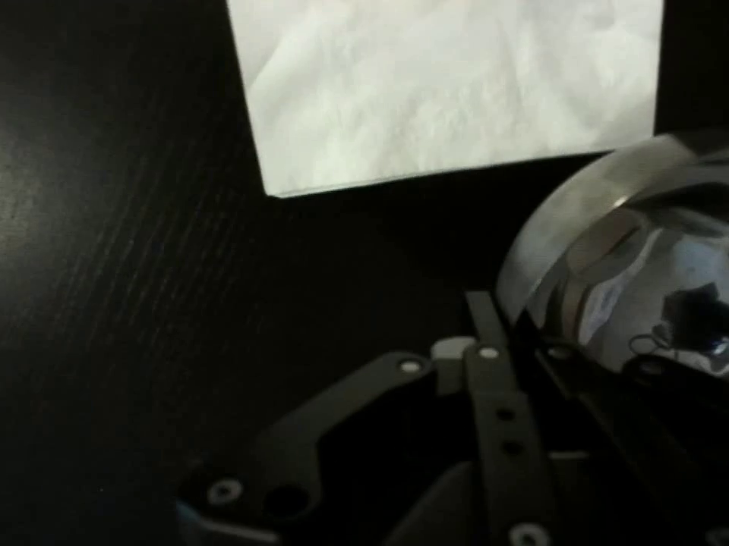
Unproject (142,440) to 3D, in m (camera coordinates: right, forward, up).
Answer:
(-0.103, 0.264, -0.078)

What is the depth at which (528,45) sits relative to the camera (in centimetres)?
22.0

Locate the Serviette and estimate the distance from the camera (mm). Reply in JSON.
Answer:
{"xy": [450, 83], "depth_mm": 221}

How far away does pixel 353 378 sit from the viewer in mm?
117

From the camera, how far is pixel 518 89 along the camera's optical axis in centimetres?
22.5

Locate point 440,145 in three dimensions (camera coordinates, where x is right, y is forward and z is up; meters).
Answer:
(0.031, 0.229, 0.053)

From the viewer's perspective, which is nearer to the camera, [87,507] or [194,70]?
[194,70]

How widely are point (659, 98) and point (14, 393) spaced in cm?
30.7

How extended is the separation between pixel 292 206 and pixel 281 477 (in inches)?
6.20

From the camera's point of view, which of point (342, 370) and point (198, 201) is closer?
point (198, 201)

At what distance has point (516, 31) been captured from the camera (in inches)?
8.57

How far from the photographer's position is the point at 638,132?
0.783 feet

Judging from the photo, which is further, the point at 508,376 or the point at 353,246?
the point at 353,246

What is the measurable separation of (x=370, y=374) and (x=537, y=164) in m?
0.158

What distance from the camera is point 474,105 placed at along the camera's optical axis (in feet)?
0.740

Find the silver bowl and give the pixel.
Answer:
[702,251]

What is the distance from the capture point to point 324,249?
242mm

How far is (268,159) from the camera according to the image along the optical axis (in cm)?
22.4

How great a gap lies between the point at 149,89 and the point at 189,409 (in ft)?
0.462
